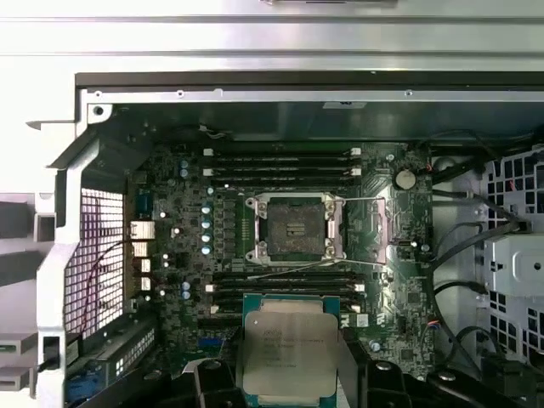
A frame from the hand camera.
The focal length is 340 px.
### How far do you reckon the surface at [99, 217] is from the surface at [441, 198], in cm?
33.8 cm

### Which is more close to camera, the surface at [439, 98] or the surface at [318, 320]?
the surface at [318, 320]

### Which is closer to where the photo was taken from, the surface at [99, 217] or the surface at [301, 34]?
the surface at [301, 34]

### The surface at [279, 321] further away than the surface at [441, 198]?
no

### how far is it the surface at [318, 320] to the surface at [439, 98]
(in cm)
15.1 cm

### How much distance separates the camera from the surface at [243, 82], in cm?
20.1 cm

